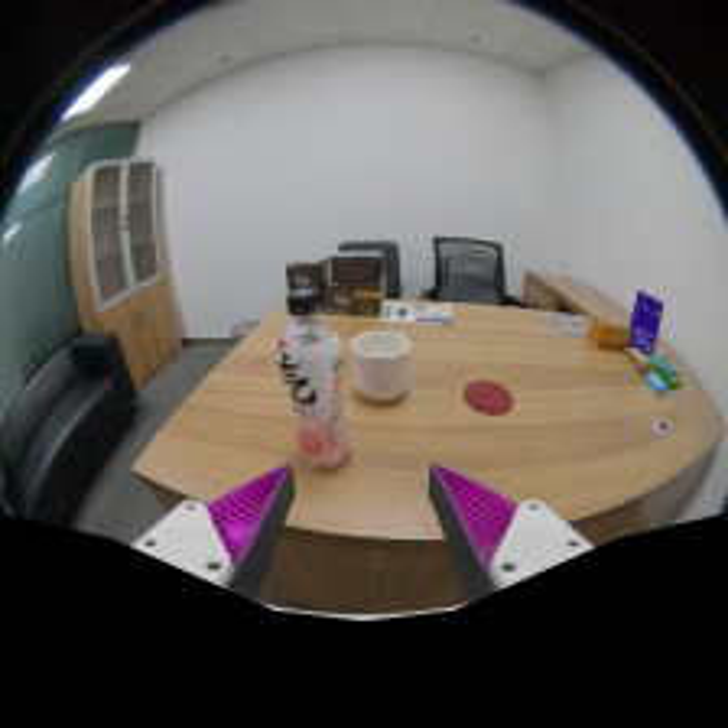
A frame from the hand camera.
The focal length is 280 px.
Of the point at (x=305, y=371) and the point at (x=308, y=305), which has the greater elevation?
The point at (x=308, y=305).
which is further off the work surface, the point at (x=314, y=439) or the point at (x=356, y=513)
The point at (x=314, y=439).
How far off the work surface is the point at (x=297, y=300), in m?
Approx. 0.207 metres.
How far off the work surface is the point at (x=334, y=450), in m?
Approx. 0.033 metres.
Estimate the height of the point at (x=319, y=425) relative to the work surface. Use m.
Approx. 0.075 metres.
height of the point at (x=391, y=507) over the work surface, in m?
Approx. 0.000 metres.
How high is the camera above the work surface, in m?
Approx. 0.280 metres.
